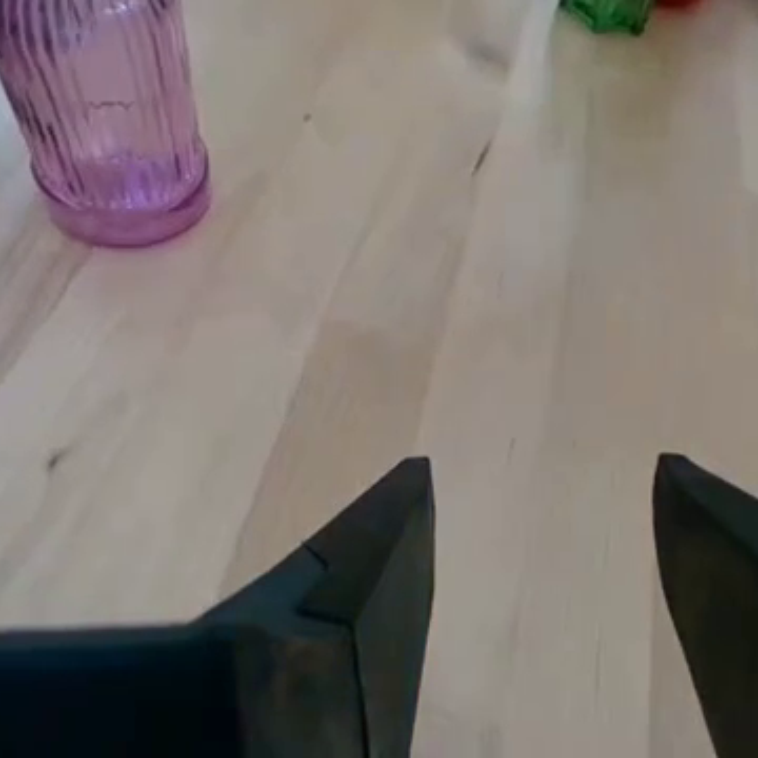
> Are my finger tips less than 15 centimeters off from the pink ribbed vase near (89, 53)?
Nope.
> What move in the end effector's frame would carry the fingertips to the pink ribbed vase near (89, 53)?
Left: 13.0 centimeters, then up: 7.6 centimeters, then forward: 13.8 centimeters.
